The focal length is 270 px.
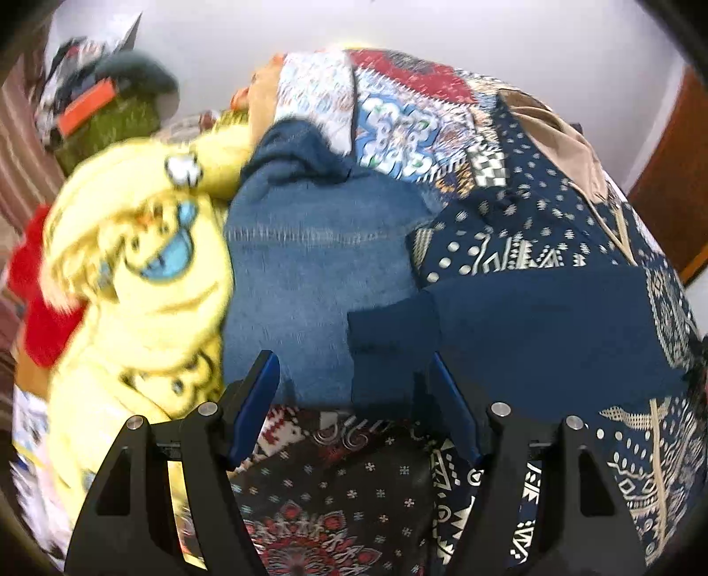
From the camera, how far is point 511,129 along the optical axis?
11.69 inches

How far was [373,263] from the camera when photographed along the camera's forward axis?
0.236 m

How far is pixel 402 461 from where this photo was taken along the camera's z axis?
0.141 meters

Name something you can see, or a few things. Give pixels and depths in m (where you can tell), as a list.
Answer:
- cuff (394, 337): 0.164 m
- yellow cartoon-print garment (146, 288): 0.152 m
- green bag (111, 124)
- hoodie (553, 266): 0.184 m
- folded denim garment (310, 266): 0.216 m

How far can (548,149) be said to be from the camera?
10.80 inches

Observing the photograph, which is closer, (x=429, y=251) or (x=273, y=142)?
(x=429, y=251)

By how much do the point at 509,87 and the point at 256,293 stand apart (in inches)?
26.20

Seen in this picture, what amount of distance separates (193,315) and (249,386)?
115 millimetres

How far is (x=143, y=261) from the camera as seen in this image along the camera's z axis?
0.153 meters

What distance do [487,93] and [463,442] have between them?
1.931 feet

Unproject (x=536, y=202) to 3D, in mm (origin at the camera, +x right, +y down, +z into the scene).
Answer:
(176, -81, 212)

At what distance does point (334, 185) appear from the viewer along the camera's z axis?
285mm

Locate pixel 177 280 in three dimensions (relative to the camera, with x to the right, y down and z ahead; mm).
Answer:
(-128, -4, 165)

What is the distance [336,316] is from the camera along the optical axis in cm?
19.7

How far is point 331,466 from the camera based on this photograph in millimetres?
155

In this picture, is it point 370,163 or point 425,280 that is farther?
point 370,163

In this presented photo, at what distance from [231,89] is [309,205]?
1.216 meters

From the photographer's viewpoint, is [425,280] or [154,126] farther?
[154,126]
